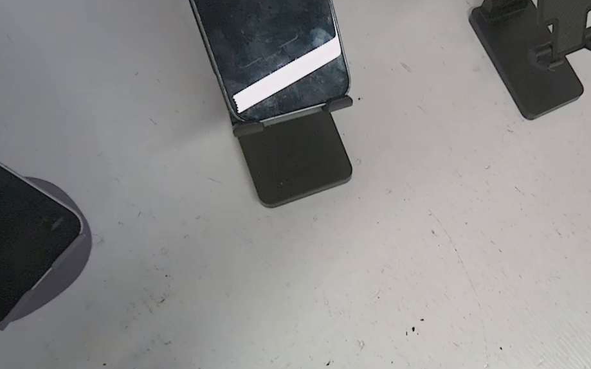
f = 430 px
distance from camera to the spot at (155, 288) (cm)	31.8
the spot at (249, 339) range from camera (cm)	30.4
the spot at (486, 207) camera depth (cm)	32.7
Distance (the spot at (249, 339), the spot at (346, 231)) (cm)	9.5
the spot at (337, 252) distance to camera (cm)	32.0
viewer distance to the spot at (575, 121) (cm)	35.2
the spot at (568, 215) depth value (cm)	32.1
